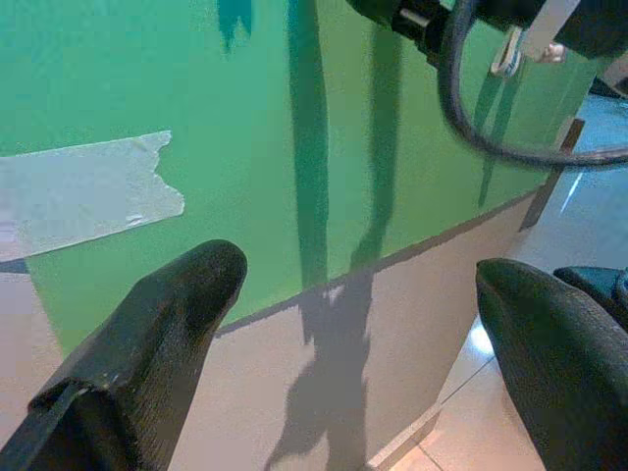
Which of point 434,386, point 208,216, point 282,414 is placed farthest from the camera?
point 434,386

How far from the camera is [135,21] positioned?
15.7 cm

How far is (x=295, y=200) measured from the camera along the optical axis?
262 mm

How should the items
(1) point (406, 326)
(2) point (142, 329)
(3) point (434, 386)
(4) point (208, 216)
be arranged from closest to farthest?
(2) point (142, 329) → (4) point (208, 216) → (1) point (406, 326) → (3) point (434, 386)

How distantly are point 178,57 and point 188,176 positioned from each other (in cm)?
5.6

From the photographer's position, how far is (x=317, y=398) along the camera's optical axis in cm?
46.2

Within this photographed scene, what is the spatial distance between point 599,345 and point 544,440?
0.071ft

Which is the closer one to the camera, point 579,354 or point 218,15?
point 579,354

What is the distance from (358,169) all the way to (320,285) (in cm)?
10.5

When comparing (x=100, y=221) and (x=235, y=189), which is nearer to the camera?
(x=100, y=221)

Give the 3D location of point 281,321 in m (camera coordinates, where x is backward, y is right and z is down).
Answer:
(-0.328, -0.031, 0.072)

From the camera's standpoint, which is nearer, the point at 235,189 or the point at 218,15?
the point at 218,15

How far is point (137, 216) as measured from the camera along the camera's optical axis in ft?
0.642

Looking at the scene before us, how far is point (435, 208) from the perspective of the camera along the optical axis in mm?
398

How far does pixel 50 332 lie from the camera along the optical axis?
197 millimetres

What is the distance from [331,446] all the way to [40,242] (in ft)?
1.740

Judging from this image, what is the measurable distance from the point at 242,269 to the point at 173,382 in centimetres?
3.9

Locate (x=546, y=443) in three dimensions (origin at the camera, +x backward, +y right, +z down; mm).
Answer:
(-73, 42, 38)

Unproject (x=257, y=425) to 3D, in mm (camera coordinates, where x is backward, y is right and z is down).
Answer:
(-399, -61, 192)

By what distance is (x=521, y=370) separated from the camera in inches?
3.15

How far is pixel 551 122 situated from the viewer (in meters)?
0.472

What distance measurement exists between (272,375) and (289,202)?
0.186 m

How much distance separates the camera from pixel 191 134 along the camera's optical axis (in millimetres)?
194
